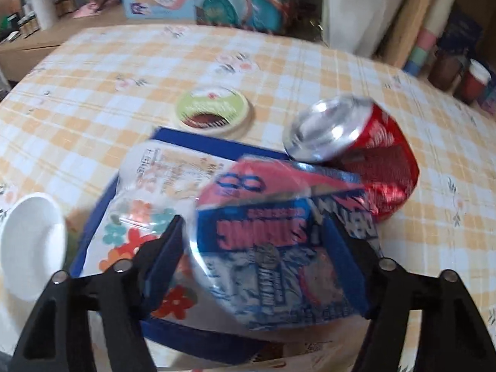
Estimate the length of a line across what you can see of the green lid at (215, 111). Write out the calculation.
Physical span ≈ 8.1 cm
Endpoints: (175, 116), (252, 108)
Span in pixels = sqrt((252 - 175)^2 + (116 - 108)^2) = 77 px
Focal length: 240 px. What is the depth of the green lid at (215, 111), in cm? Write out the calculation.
Depth = focal length * physical span / span in pixels = 240 * 8.1 / 77 = 25.2 cm
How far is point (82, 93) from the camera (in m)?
0.277
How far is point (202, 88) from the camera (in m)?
0.262
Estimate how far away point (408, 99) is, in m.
0.330
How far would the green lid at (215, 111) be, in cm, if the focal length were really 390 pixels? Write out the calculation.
Depth = focal length * physical span / span in pixels = 390 * 8.1 / 77 = 41.0 cm
